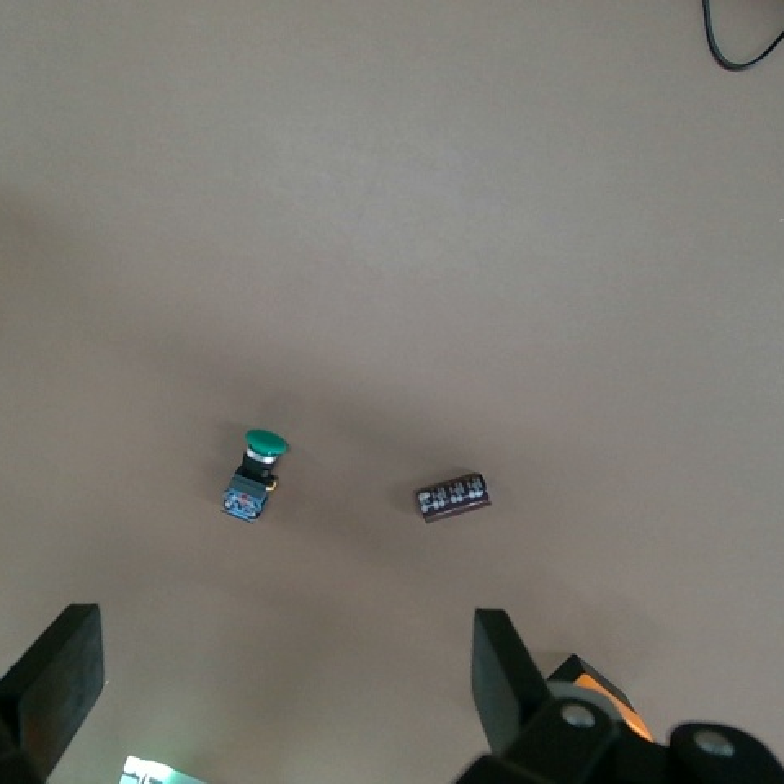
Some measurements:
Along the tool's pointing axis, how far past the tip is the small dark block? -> Approximately 39.4 centimeters.
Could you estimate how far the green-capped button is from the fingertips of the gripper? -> Approximately 41.5 centimeters.
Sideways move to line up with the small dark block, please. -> 12.2 centimeters right.
